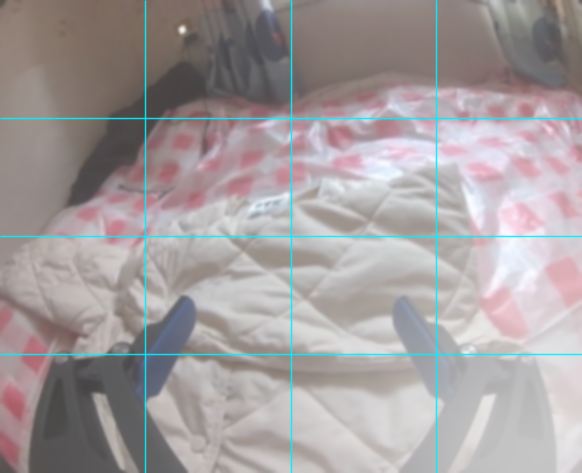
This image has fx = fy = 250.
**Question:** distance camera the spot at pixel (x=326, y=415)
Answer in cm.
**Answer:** 14.5 centimeters

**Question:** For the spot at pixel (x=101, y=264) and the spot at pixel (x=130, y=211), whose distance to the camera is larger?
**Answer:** The spot at pixel (x=130, y=211)

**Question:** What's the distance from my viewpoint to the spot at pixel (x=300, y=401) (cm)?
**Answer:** 16.0 centimeters

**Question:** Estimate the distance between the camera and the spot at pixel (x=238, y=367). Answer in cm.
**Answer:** 19.3 centimeters

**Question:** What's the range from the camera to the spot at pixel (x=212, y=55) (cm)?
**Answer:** 68.5 centimeters

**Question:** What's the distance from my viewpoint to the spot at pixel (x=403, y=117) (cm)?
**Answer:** 43.9 centimeters

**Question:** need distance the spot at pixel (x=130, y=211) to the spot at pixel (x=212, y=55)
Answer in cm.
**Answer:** 63.7 centimeters

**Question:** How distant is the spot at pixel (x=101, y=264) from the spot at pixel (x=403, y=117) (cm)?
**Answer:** 69.2 centimeters

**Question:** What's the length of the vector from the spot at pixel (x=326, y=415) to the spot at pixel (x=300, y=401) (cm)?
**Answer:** 2.4 centimeters

